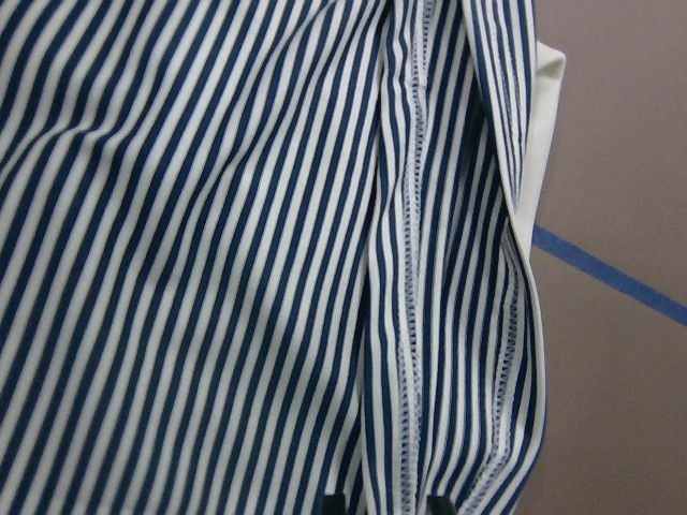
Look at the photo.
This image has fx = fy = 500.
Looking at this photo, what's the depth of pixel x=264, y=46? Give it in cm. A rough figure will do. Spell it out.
eighteen centimetres
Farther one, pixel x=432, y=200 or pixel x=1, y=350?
pixel x=432, y=200
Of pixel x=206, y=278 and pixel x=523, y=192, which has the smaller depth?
pixel x=206, y=278
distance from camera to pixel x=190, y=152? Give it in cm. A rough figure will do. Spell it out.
sixteen centimetres
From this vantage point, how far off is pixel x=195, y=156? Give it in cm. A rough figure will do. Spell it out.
sixteen centimetres
